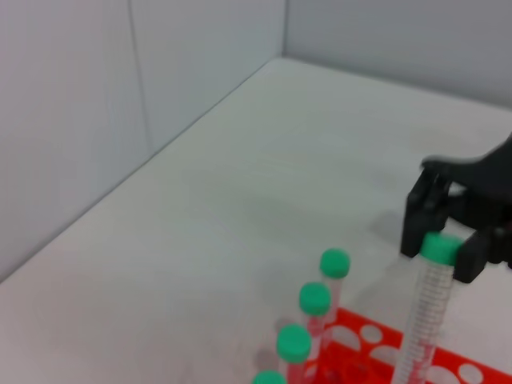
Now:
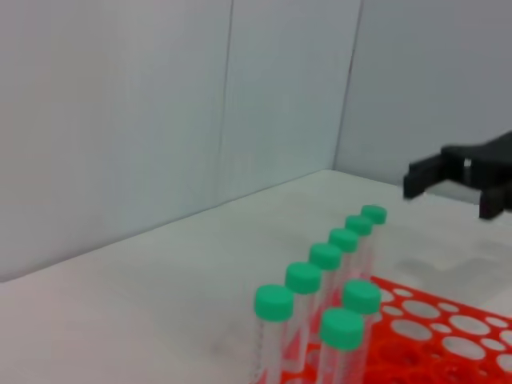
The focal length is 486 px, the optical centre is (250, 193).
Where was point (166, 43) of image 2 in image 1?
[35, 11]
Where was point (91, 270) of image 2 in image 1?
[17, 312]
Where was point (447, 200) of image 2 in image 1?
[411, 91]
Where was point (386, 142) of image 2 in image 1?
[343, 22]
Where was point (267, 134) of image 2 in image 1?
[200, 55]
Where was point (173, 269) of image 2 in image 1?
[111, 289]
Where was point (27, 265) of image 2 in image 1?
out of view
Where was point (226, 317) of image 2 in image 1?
[177, 361]
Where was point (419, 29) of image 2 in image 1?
out of view
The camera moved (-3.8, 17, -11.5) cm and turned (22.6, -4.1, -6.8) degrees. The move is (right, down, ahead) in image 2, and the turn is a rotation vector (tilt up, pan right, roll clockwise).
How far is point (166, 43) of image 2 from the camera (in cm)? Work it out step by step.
Same point in image 1: (35, 11)
Lens distortion: small
With the camera's turn undone = (35, 11) rotated by (-22.6, 4.1, 6.8) degrees = (99, 193)
Disparity in y = 193 − 43 = 150 px
Pixels from centre = 193 − 193 = 0 px
Depth = (focal length × move down − pixels from centre × move ahead) / disparity = (486 × 17 − 0 × (-11.5)) / 150 = (8262 − 0) / 150 = 8262 / 150 = 55.1 cm
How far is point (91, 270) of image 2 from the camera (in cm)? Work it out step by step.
Same point in image 1: (17, 312)
Lens distortion: small
With the camera's turn undone = (17, 312) rotated by (-22.6, 4.1, 6.8) degrees = (-6, 507)
Disparity in y = 507 − 270 = 237 px
Pixels from centre = 507 − 193 = 314 px
Depth = (focal length × move down − pixels from centre × move ahead) / disparity = (486 × 17 − 314 × (-11.5)) / 237 = (8262 − (-3611)) / 237 = 11873 / 237 = 50.1 cm
